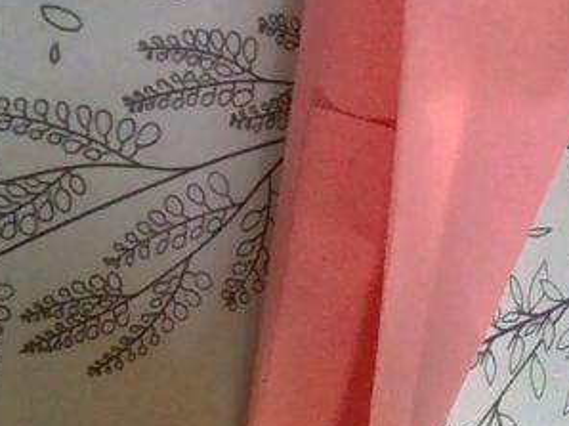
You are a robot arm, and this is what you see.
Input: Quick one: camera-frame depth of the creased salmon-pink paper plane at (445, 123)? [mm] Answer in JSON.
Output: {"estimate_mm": 102}
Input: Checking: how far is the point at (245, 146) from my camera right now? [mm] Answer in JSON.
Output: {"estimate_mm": 95}
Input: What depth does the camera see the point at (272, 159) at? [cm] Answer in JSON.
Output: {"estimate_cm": 9.7}
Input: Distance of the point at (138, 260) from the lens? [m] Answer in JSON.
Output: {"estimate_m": 0.089}
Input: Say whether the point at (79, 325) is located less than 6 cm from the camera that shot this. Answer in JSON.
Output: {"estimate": false}
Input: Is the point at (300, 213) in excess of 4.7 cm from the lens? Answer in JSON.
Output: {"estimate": true}
